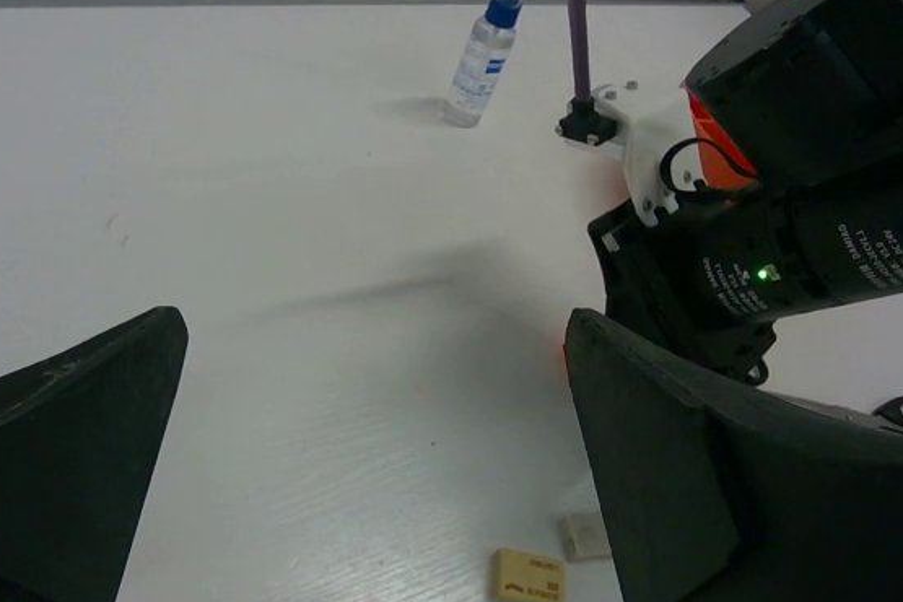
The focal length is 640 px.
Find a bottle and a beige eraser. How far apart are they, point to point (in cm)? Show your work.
Bottle: at (488, 51), depth ≈ 45.1 cm
Beige eraser: at (531, 578), depth ≈ 29.7 cm
Gap in the image plane ≈ 29.6 cm
Depth gap = 45.1 - 29.7 = 15.4 cm
Distance = √(gap in the image plane² + depth gap²) = √(29.6² + 15.4²) = 33.4 cm
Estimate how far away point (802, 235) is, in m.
0.237
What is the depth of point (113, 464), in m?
0.114
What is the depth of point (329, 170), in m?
0.443
